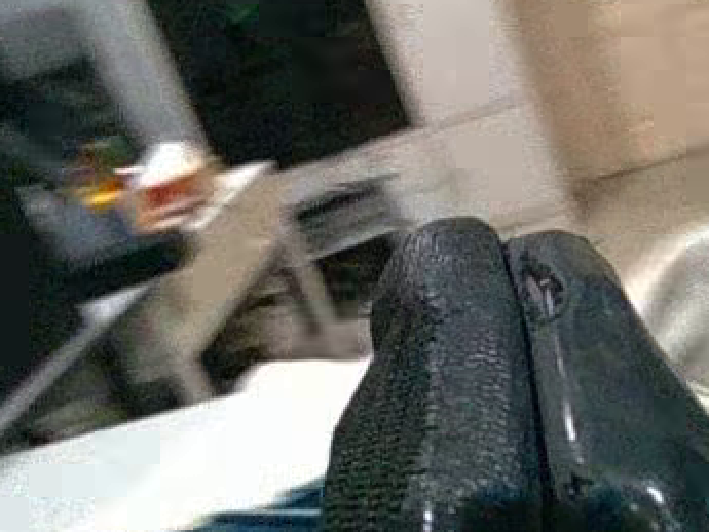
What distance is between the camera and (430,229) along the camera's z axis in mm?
86

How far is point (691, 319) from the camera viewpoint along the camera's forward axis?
403 millimetres

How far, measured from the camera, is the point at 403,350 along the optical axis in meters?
0.070

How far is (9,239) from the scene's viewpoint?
86.7cm

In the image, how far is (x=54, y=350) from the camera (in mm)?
886

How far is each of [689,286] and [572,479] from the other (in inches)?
14.79

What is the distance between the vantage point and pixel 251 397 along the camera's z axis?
0.588 meters

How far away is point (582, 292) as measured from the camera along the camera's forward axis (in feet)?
0.247

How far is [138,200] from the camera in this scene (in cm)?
113.2

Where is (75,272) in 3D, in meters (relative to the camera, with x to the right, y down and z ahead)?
(-0.296, 0.006, 0.923)

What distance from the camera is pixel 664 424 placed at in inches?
2.44

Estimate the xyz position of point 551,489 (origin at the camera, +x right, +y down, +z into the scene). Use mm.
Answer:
(14, 16, 61)

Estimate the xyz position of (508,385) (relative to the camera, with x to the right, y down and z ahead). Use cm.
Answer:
(1.2, 0.9, 6.6)
